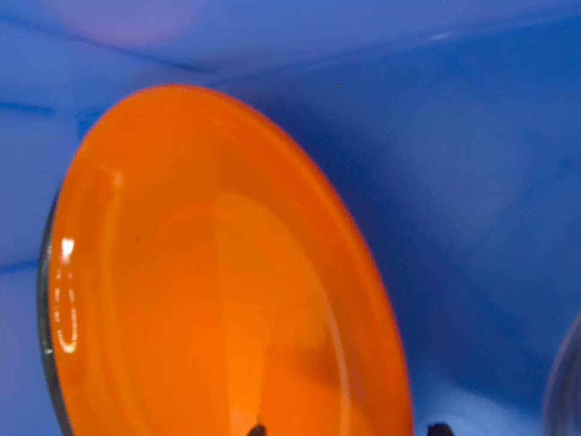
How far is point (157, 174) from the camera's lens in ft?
0.46

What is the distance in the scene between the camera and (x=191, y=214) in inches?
5.41

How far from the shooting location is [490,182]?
93 mm

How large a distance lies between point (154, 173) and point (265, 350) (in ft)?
0.21

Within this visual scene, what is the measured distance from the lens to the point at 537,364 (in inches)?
3.58

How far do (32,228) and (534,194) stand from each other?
0.621ft

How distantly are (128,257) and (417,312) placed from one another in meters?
0.11

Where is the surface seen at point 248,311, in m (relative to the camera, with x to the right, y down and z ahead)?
(-0.012, 0.028, 0.129)

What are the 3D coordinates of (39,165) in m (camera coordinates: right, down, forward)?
(-0.103, -0.020, 0.184)

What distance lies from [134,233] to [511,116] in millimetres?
129

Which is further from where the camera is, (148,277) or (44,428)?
(44,428)

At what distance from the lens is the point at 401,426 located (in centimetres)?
8.7

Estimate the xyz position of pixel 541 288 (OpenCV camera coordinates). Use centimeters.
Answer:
(6.1, 1.6, 8.9)

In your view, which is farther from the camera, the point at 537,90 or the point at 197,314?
the point at 197,314

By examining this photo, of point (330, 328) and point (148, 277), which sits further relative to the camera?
point (148, 277)

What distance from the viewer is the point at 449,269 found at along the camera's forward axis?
102 mm

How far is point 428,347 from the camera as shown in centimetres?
10.7

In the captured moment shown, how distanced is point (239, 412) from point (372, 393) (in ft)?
0.20

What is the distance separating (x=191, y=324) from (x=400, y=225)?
0.08m

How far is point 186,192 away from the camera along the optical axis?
13.6 centimetres

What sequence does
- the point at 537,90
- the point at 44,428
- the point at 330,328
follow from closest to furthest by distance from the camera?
the point at 537,90 → the point at 330,328 → the point at 44,428

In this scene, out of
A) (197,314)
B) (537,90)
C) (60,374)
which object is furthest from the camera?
(60,374)

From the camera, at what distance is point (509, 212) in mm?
91
